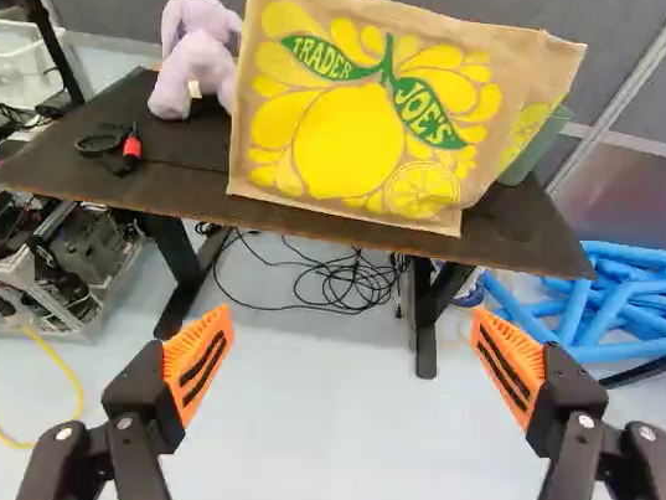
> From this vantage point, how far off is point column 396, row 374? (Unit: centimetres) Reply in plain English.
Point column 396, row 374 has a depth from the camera of 101.1 centimetres.
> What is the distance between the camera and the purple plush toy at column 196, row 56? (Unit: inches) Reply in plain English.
The purple plush toy at column 196, row 56 appears at a camera distance of 25.5 inches.
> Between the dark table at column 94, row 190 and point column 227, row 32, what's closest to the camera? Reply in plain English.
In the depth comparison of the dark table at column 94, row 190 and point column 227, row 32, the closer one is the dark table at column 94, row 190.
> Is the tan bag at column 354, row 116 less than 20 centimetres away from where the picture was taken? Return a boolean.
false
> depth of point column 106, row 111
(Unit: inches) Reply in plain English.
Point column 106, row 111 lies at roughly 27.1 inches from the camera.
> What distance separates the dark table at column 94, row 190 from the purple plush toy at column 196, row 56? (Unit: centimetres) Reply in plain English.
In the real scene, the dark table at column 94, row 190 and the purple plush toy at column 196, row 56 are separated by 34.9 centimetres, point to point.
